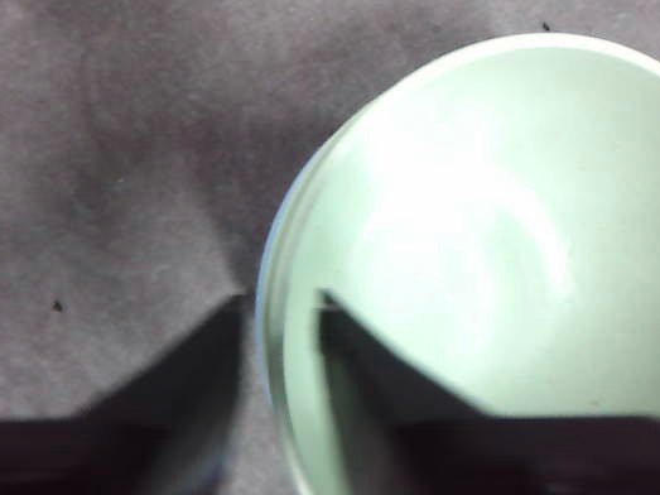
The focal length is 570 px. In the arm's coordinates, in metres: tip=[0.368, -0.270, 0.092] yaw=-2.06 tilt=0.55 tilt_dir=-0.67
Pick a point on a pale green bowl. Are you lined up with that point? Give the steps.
Pale green bowl: at (487, 214)
Going straight down, the gripper lands at: (281, 308)
Error right in the picture ≈ 0.081 m
Error up in the picture ≈ 0.032 m
Picture right, in the arm's axes = (cos(yaw), sin(yaw)) = (cos(-2.06), sin(-2.06)) = (-0.470, -0.883)
Picture up, in the arm's axes = (-sin(yaw), cos(yaw)) = (0.883, -0.470)
Move = error right · picture right + error up · picture up = 0.081 · (-0.470, -0.883) + 0.032 · (0.883, -0.470) = (-0.010, -0.087) m
Target = tip + move = (0.368, -0.270) + (-0.010, -0.087) = (0.358, -0.357) m
Length of the move = √((-0.010)² + (-0.087)²) = 0.088 m
Lined up (within 0.02 m)? 0.088 ≥ 0.02, so no
